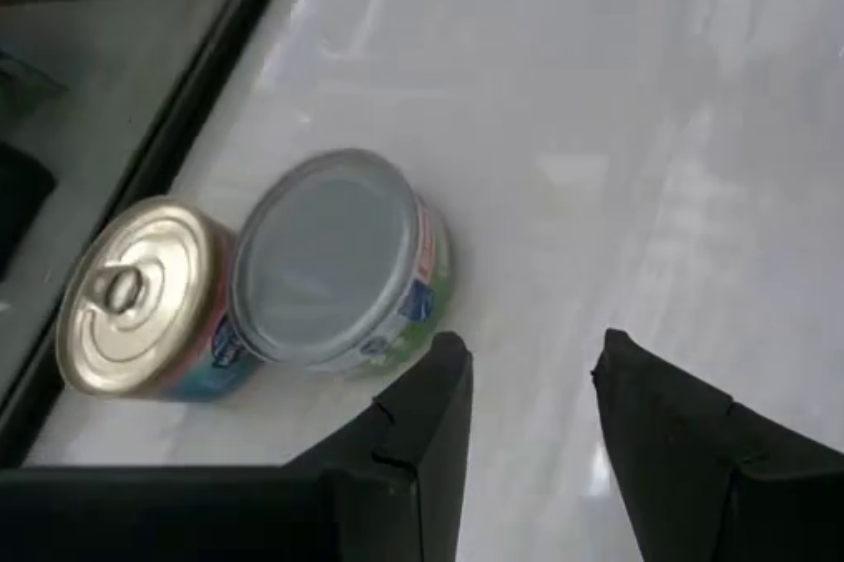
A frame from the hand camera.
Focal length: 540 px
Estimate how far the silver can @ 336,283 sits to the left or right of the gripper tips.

From here, 62 mm left.

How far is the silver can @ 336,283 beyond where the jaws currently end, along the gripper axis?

The silver can @ 336,283 is 81 mm ahead.

